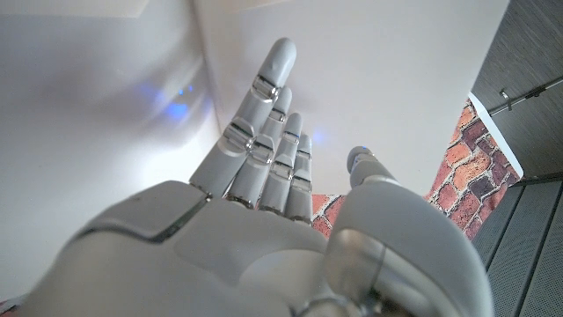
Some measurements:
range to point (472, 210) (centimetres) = 63.8
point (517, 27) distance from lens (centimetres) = 115.4
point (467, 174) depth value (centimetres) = 66.3
